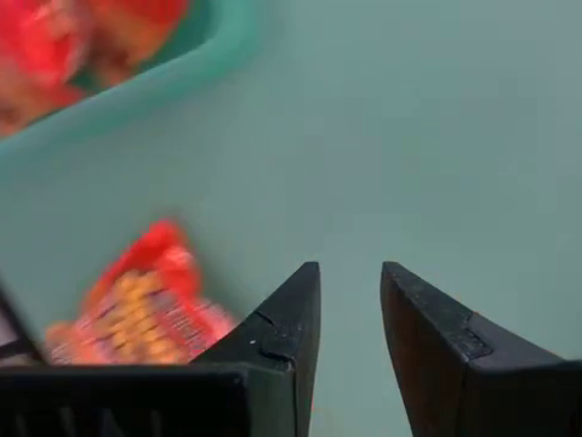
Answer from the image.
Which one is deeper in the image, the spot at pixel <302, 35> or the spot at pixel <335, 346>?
spot at pixel <335, 346>
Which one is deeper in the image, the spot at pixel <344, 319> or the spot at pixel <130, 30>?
spot at pixel <344, 319>
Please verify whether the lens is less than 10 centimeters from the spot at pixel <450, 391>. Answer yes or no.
Yes.
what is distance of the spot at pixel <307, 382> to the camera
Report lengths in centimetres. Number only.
7.2
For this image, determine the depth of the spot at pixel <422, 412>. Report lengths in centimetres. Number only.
7.7
